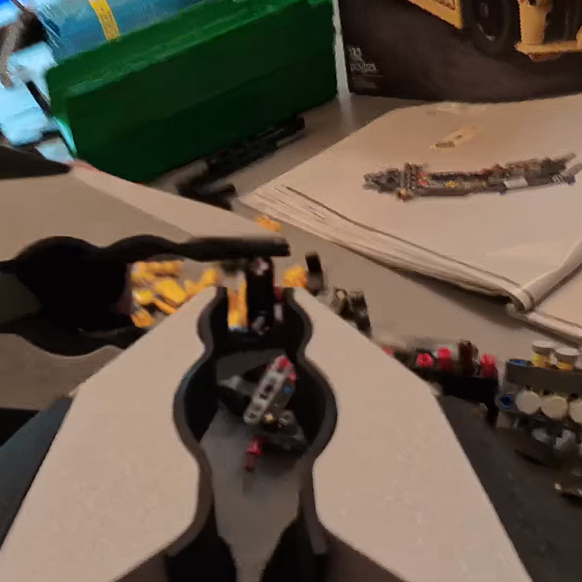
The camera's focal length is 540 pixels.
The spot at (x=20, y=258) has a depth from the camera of 15 cm.
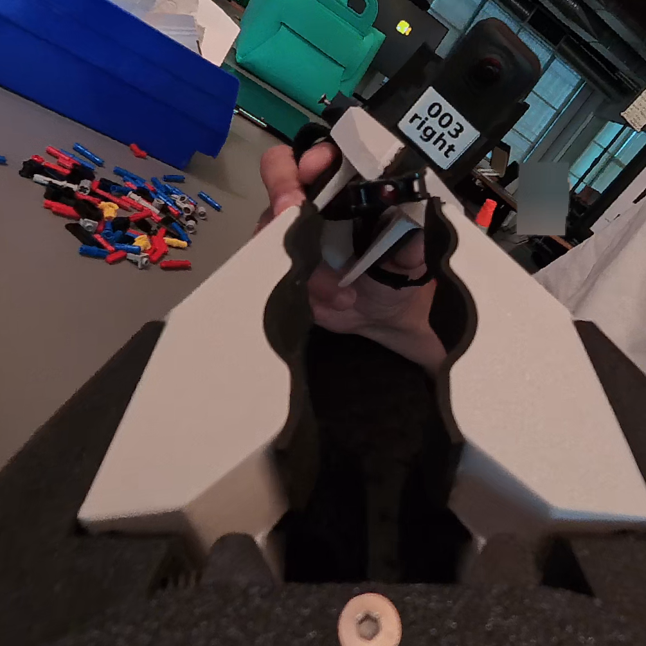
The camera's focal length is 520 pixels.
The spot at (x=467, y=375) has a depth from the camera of 8 cm.
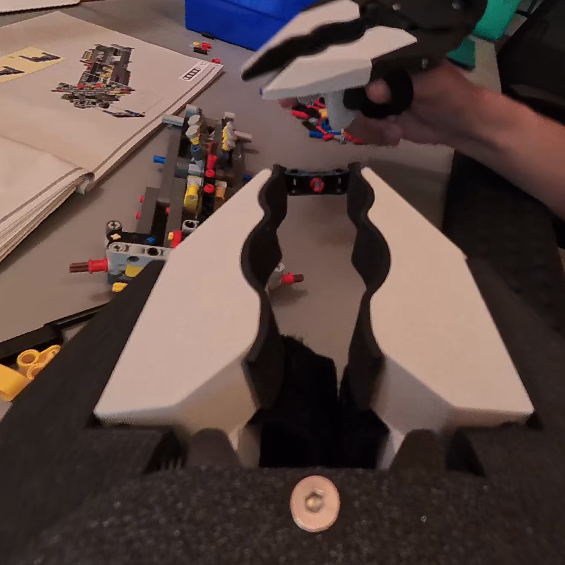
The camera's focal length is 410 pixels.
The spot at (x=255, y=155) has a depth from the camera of 34 cm.
